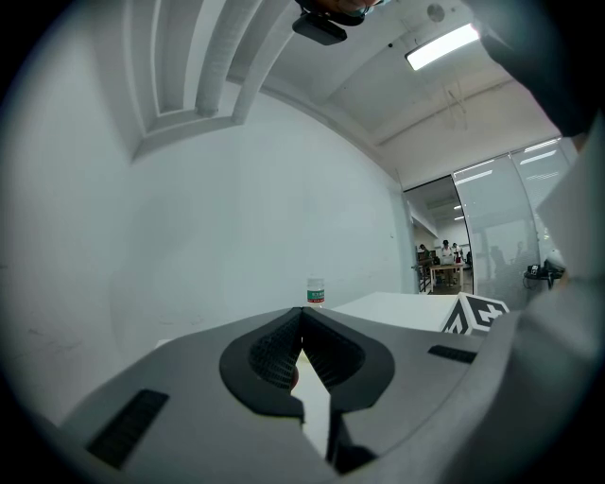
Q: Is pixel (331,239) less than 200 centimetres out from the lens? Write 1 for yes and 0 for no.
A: 1
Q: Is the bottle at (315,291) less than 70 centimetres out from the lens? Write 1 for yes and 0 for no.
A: 1
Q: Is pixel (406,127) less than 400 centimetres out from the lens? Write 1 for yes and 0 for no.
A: 1
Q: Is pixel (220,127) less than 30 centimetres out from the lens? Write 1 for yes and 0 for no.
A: 0
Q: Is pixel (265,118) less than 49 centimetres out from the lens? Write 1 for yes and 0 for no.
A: 0
